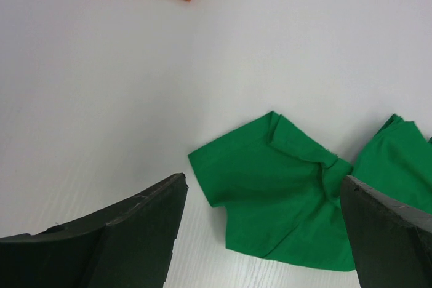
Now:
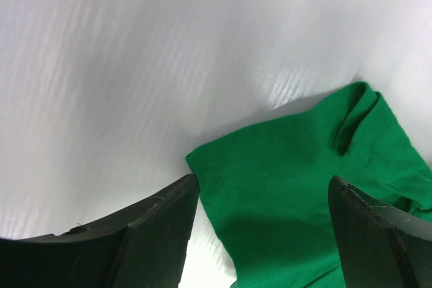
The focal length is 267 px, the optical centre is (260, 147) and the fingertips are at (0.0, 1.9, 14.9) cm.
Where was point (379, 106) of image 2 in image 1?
[281, 120]
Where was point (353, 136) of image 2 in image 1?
[273, 135]
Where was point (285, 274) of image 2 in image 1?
[261, 231]
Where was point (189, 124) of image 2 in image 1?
[188, 139]
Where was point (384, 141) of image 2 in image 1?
[291, 135]
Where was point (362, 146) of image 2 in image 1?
[280, 138]
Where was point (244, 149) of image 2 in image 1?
[217, 147]
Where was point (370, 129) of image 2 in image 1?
[281, 130]
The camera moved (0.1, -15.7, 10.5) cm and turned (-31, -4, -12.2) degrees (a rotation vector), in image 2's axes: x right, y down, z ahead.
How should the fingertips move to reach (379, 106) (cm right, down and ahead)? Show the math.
Match in image 1: (281, 120)
Lens distortion: small
With the camera's turn undone = (281, 120) rotated by (31, 4, 12.2) degrees = (332, -43)
Parallax in y = -43 − 106 = -149 px
Pixels from centre = -43 − 147 = -190 px
Depth = (focal length × move down − pixels from centre × move ahead) / parallax = (267 × (-15.7) − (-190) × 10.5) / (-149) = (-4191.9 − (-1995)) / (-149) = -2196.9 / (-149) = 14.7 cm
Right of the camera = (x − centre x) × depth / focal length = (379 − 260) × 14.7 / 267 = 6.6 cm
Down from the camera = (y − centre y) × depth / focal length = (106 − 147) × 14.7 / 267 = -2.3 cm
From the fingertips = (right, down, depth) − fingertips = (6.6, -2.3, 14.7) − (0.0, 1.9, 14.9) = (6.6, -4.2, -0.2) cm
Between the fingers? no
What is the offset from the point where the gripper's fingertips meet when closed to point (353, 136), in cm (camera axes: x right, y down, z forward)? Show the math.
Match in image 1: (273, 135)
Lens distortion: small
With the camera's turn undone = (273, 135) rotated by (31, 4, 12.2) degrees = (317, -23)
Parallax in y = -23 − 136 = -159 px
Pixels from centre = -23 − 147 = -170 px
Depth = (focal length × move down − pixels from centre × move ahead) / parallax = (267 × (-15.7) − (-170) × 10.5) / (-159) = (-4191.9 − (-1785)) / (-159) = -2406.9 / (-159) = 15.1 cm
Right of the camera = (x − centre x) × depth / focal length = (353 − 260) × 15.1 / 267 = 5.3 cm
Down from the camera = (y − centre y) × depth / focal length = (136 − 147) × 15.1 / 267 = -0.6 cm
From the fingertips = (right, down, depth) − fingertips = (5.3, -0.6, 15.1) − (0.0, 1.9, 14.9) = (5.3, -2.5, 0.2) cm
Between the fingers? no
